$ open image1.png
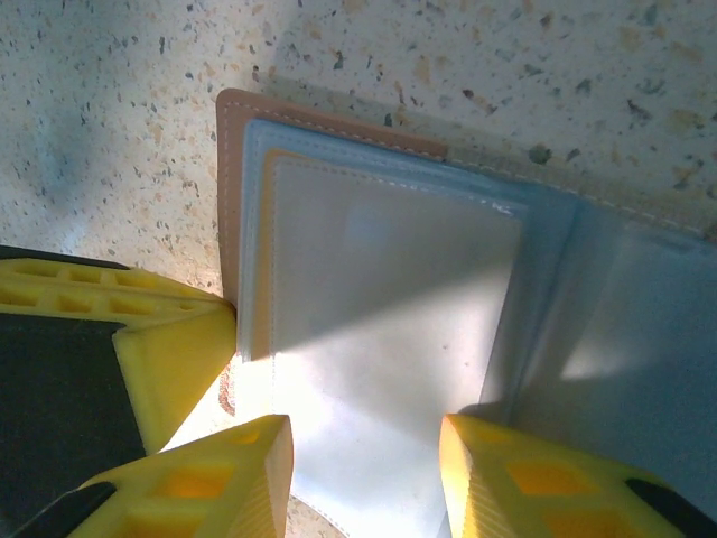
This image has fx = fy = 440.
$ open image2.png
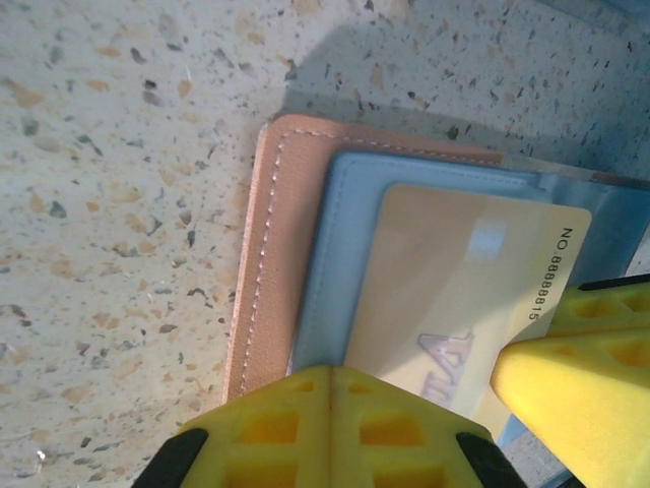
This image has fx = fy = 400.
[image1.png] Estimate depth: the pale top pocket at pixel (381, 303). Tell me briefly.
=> I'd say 0.090 m.
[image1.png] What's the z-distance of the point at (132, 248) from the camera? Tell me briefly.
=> I'd estimate 0.157 m.
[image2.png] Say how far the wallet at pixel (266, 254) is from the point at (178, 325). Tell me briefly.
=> Estimated: 0.022 m.
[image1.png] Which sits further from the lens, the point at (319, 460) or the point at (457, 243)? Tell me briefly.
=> The farther one is the point at (319, 460).
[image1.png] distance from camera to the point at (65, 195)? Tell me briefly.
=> Depth: 0.172 m.
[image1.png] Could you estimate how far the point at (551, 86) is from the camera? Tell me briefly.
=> I'd say 0.073 m.
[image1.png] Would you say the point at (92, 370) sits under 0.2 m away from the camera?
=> Yes.
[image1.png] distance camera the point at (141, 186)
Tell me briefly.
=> Approximately 0.143 m.
